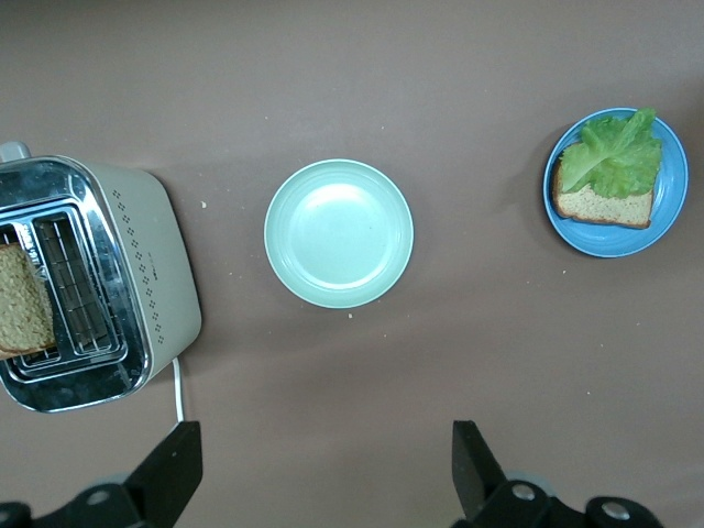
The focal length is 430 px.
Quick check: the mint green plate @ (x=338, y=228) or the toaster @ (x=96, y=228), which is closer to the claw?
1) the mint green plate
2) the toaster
2)
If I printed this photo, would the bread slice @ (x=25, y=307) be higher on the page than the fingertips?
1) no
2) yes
2)
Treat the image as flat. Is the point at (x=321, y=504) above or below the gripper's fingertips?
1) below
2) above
1)
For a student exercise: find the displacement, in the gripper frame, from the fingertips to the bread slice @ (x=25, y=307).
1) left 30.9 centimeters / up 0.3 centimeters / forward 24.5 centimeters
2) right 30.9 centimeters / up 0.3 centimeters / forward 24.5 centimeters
1)
